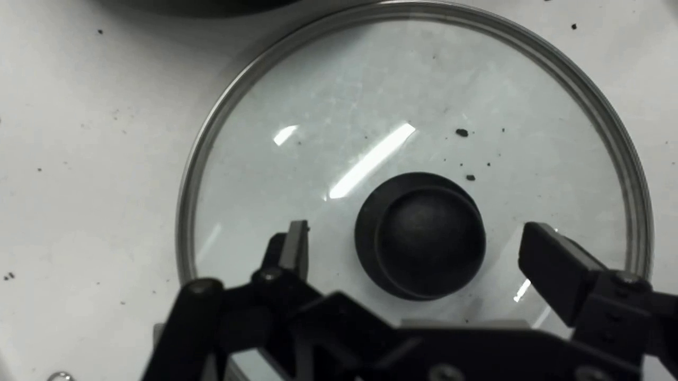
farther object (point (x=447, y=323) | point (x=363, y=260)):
point (x=447, y=323)
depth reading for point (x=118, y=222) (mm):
224
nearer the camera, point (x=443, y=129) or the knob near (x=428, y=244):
knob near (x=428, y=244)
